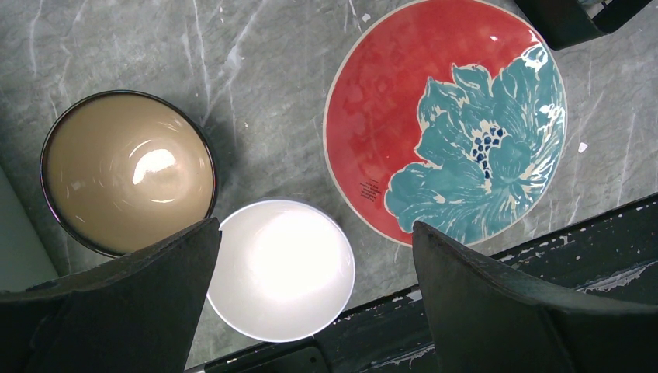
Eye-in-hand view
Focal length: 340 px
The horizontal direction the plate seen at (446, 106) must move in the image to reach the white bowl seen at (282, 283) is left.
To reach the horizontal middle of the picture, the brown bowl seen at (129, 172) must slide right.
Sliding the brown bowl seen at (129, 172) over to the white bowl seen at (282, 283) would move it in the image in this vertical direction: down.
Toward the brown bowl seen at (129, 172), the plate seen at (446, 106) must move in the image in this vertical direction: down.
